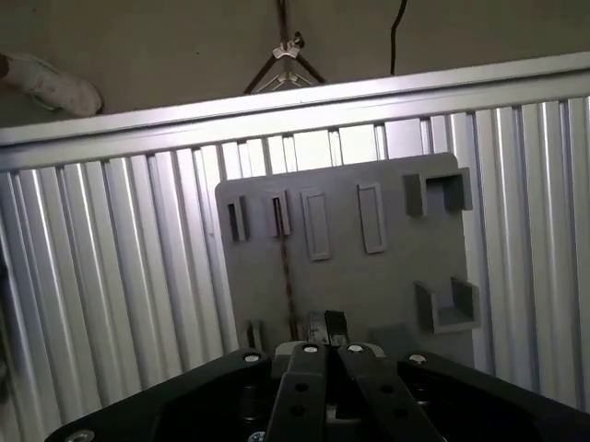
Range to the spot at <272, 363> in centimetres?
=> roughly 11 centimetres
I'd like the distance from the camera to the spot at <173, 47>. I need it in centimetres.
=> roughly 105 centimetres
Please tell me the depth of the spot at <38, 354> as seen from the camera. I need it in centimetres.
=> roughly 33 centimetres
Camera distance of the grey holder tray at <388, 277> in centimetres?
=> roughly 31 centimetres
I'd like the distance from the camera to the spot at <239, 108>. I need it in centimetres.
=> roughly 31 centimetres
